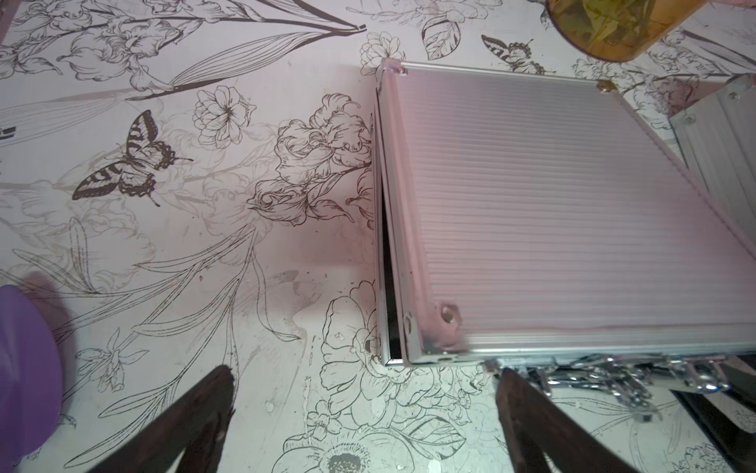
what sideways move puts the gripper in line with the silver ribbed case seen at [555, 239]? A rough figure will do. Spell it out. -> Ten centimetres right
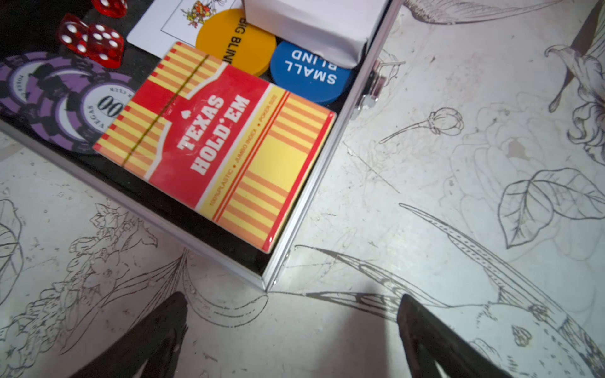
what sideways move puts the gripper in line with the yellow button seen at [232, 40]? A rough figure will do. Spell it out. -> Four centimetres left
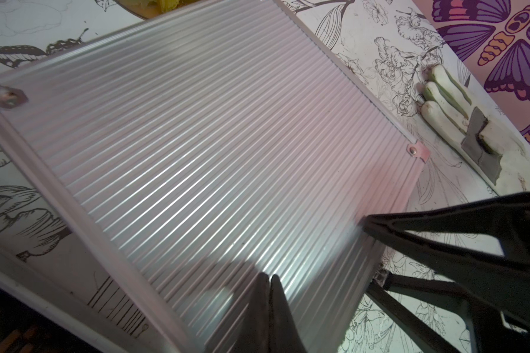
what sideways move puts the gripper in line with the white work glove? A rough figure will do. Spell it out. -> Thirty-five centimetres right
